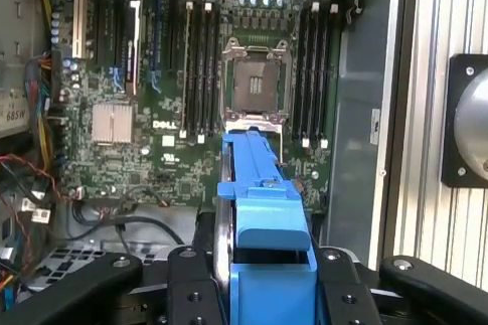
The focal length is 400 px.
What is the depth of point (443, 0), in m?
0.472
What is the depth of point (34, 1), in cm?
42.0
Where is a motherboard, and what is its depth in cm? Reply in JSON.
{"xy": [183, 47], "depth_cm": 44.8}
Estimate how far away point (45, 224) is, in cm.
44.3
